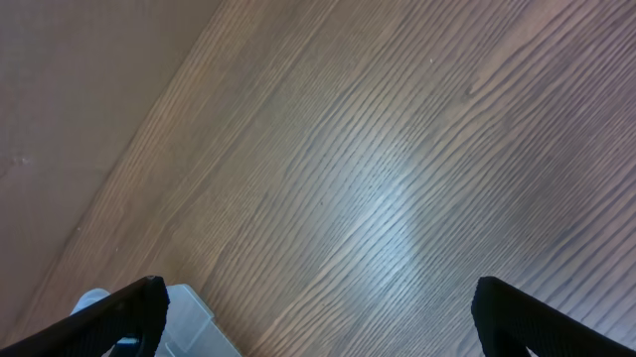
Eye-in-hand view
Measure the surface at <225, 330> to the surface at <604, 34>, straight line. Report lengths in centimeters. Return JSON.
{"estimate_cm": 55.5}
Tell me how far into the scene the surface at <198, 177> sits, measured from the camera. Report lengths in centimeters. Return JSON.
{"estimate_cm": 47.7}
Order the surface at <73, 47> and the surface at <604, 34> by distance to the camera: which is closest? Return JSON.
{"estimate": "surface at <604, 34>"}
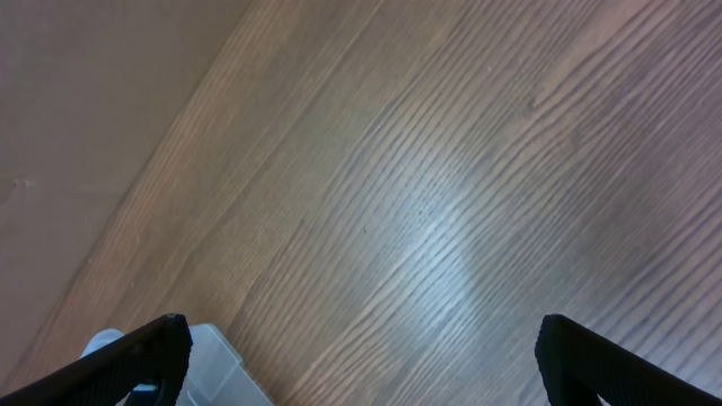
Measure the surface at <185, 78> to the surface at <555, 38>, straight line. Report lengths in centimeters. Return JSON.
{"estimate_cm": 44.5}
Tell me how far into the scene the surface at <34, 258> sits, measured from the camera. Report lengths in centimeters. Return JSON.
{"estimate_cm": 50.7}
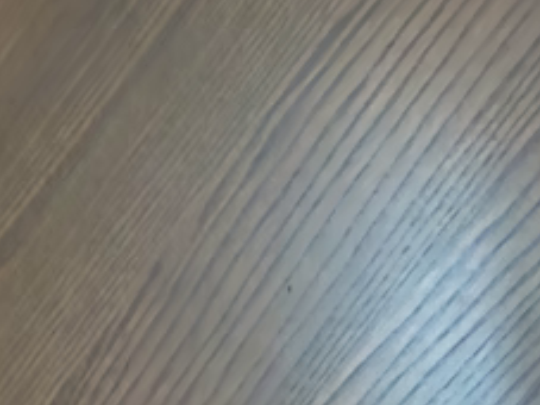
Measure the surface at <136, 206> to the surface at <65, 86>, straight line. Report lengths in centimeters. Return JSON.
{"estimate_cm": 8.9}
Tell me how far into the scene the surface at <258, 289> sits, measured from the camera. Report lengths in centimeters. Return JSON.
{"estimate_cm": 41.0}
